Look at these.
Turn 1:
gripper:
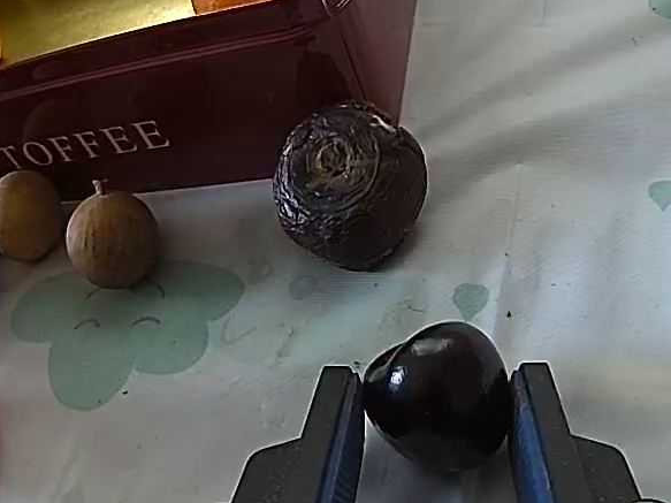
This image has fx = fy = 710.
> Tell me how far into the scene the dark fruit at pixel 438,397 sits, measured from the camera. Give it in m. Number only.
0.108
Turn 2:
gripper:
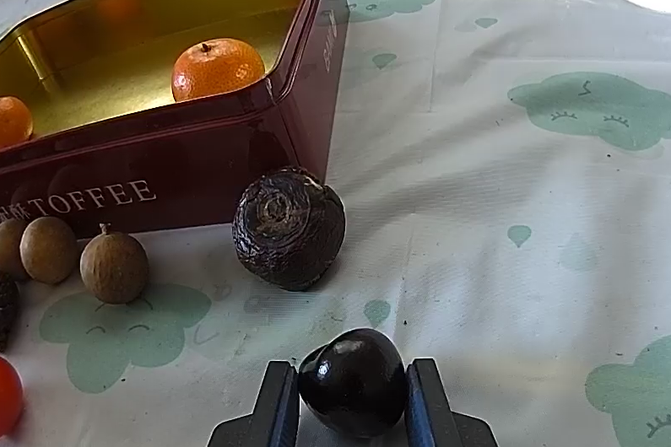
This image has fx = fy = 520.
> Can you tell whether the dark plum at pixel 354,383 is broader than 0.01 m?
yep
